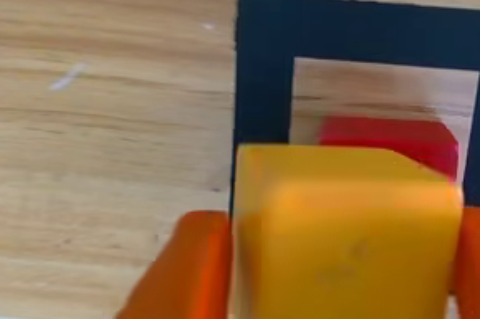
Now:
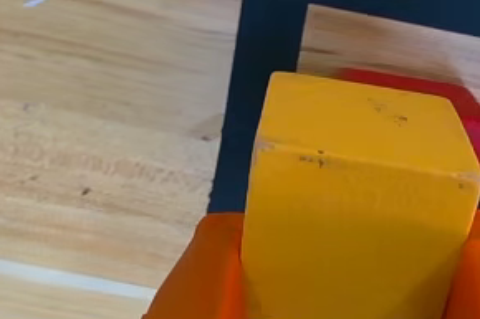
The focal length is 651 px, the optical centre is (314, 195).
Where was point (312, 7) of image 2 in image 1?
[298, 60]
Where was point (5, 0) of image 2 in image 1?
[36, 85]
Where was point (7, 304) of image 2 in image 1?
out of view
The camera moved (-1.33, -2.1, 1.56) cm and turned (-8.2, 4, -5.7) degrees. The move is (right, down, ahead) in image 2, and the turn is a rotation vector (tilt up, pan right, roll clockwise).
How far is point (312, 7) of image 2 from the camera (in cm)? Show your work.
In image 1: (298, 60)
Lens distortion: small
Corrected for the turn = (298, 60) rotated by (8.2, -4, 5.7) degrees = (270, -45)
Parallax in y = -45 − 7 = -52 px
Pixels from centre = -45 − 195 = -240 px
Depth = (focal length × move down − pixels from centre × move ahead) / parallax = (651 × (-2.1) − (-240) × 1.56) / (-52) = (-1367.1 − (-374.4)) / (-52) = -992.7 / (-52) = 19.1 cm
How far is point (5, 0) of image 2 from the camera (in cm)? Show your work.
In image 1: (36, 85)
Lens distortion: small
Corrected for the turn = (36, 85) rotated by (8.2, -4, 5.7) degrees = (-14, -51)
Parallax in y = -51 − 0 = -51 px
Pixels from centre = -51 − 195 = -246 px
Depth = (focal length × move down − pixels from centre × move ahead) / parallax = (651 × (-2.1) − (-246) × 1.56) / (-51) = (-1367.1 − (-383.76)) / (-51) = -983.34 / (-51) = 19.3 cm
